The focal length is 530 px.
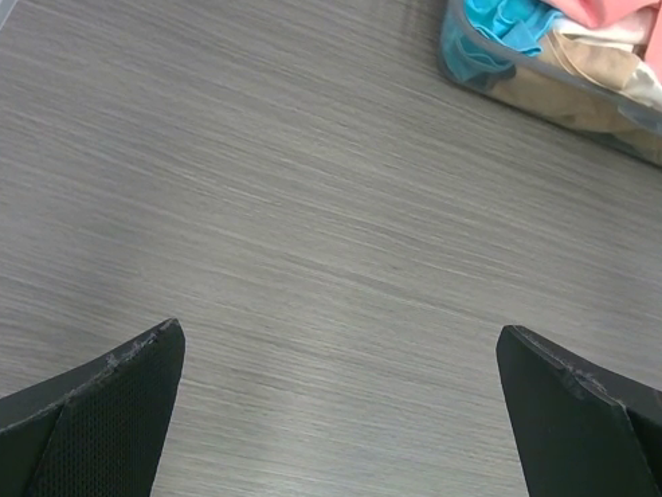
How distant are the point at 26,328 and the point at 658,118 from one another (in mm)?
526

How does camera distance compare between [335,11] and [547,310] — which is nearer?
[547,310]

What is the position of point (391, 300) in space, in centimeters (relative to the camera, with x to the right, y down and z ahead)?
(4.9, 4.2, 42.3)

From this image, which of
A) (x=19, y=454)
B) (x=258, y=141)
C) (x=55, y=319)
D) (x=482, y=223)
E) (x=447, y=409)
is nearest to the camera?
(x=19, y=454)

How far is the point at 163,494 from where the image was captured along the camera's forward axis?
343 millimetres

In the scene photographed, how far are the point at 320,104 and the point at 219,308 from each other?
19.7 cm

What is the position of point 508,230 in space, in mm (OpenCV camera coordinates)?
(161, -16, 472)

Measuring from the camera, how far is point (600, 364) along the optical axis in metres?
0.454

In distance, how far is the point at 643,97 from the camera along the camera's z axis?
43.1 centimetres

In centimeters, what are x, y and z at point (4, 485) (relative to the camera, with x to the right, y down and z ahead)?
(-4.4, 3.2, 7.2)

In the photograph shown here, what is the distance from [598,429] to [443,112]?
43.8 centimetres

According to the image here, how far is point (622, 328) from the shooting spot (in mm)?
472

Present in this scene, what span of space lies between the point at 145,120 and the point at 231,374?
0.206 meters

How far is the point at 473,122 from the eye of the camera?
0.498 meters

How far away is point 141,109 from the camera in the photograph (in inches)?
16.48

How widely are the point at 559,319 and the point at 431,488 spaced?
18.8 cm

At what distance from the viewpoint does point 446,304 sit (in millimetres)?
434

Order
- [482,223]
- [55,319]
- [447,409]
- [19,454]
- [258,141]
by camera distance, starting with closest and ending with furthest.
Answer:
[19,454] < [55,319] < [447,409] < [258,141] < [482,223]

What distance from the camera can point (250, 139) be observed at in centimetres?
43.5

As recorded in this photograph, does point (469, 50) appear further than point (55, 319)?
Yes

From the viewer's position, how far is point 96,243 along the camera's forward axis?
0.380m

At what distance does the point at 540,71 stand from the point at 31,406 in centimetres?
45.9
